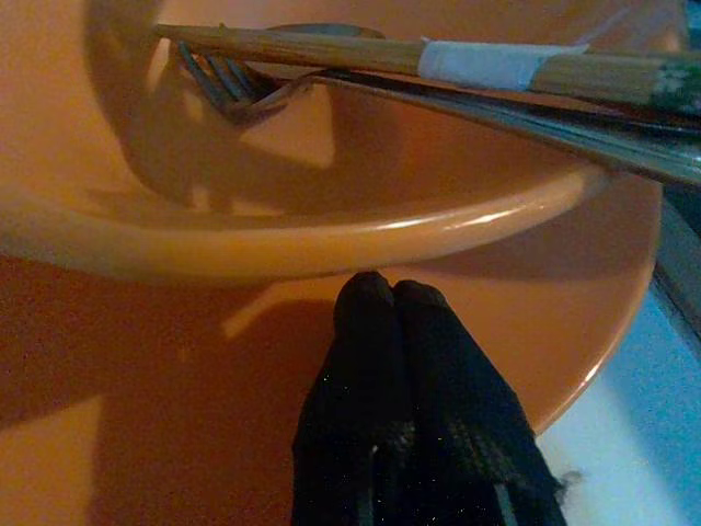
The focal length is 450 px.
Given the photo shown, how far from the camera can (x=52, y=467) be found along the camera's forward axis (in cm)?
8.2

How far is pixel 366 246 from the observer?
0.188 feet

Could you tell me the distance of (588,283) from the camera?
0.11m

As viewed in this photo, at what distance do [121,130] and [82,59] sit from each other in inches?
0.76

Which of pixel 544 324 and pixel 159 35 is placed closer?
pixel 544 324

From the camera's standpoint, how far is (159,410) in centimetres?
9.0

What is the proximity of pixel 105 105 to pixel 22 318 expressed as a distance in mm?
59

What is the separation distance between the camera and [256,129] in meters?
0.14

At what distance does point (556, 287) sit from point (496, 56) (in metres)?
0.06

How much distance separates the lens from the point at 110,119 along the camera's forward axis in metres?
0.12

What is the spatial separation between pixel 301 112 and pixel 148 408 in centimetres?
9.8

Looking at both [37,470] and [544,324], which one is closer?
[37,470]

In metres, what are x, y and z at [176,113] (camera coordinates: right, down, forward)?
(-0.054, -0.046, 0.133)

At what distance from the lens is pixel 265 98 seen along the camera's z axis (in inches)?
5.37

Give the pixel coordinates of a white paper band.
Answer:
(482, 64)

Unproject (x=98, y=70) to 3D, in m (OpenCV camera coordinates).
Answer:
(-0.069, -0.052, 0.117)

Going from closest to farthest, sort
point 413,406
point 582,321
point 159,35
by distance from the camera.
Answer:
point 413,406, point 582,321, point 159,35

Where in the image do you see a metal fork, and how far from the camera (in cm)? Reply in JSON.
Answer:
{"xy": [237, 82], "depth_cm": 13.7}

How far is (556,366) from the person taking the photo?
0.10 metres
